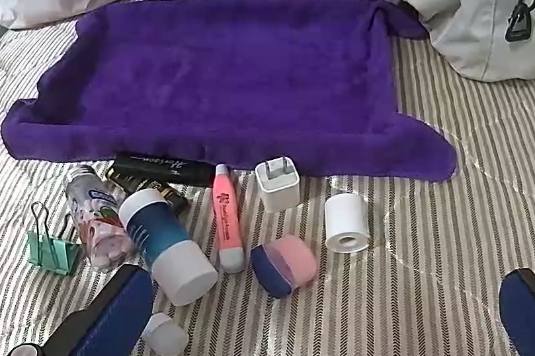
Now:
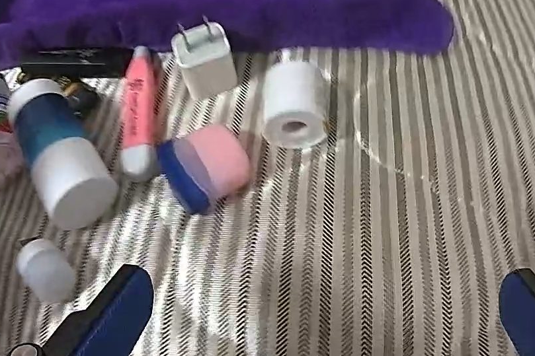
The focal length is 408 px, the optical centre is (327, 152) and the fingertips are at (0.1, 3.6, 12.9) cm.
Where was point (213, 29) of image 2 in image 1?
[286, 163]
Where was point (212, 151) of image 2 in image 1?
[292, 255]
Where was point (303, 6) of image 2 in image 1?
[348, 150]
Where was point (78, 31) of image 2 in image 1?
[165, 145]
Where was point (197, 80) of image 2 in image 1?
[273, 199]
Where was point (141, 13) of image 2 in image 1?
[220, 138]
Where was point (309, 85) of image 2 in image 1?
[358, 212]
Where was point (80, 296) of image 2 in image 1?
[189, 353]
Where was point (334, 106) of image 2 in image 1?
[371, 222]
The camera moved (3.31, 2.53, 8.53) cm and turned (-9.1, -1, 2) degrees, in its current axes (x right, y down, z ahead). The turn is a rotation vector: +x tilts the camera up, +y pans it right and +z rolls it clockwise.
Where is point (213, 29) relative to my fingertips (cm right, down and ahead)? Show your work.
Same point in image 1: (286, 163)
Lens distortion: too large to triangulate
Estimated depth ~ 19.5 cm
Right of the camera ~ -5.8 cm
Down from the camera ~ -6.3 cm
Offset = (right, down, depth) - fingertips = (-5.8, -6.3, 19.5) - (0.1, 3.6, 12.9) = (-5.9, -9.9, 6.6) cm
Between the fingers? no
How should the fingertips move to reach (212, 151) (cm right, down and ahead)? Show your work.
Same point in image 1: (292, 255)
Lens distortion: small
With the camera's turn undone = (292, 255) rotated by (9.1, 1, -2) degrees = (302, 189)
Disparity in x = 302 - 212 = 90 px
Pixels from centre = 302 - 327 = -25 px
Depth = (focal length * move right - pixels from centre * move ahead) / disparity = (408 * 3.31 - (-25) * 8.53) / 90 = (1350.48 - (-213.25)) / 90 = 1563.73 / 90 = 17.4 cm
Right of the camera = (x - centre x) * depth / focal length = (212 - 327) * 17.4 / 408 = -4.9 cm
Down from the camera = (y - centre y) * depth / focal length = (151 - 152) * 17.4 / 408 = 0.0 cm
Offset = (right, down, depth) - fingertips = (-4.9, 0.0, 17.4) - (0.1, 3.6, 12.9) = (-5.0, -3.6, 4.5) cm
Between the fingers? no
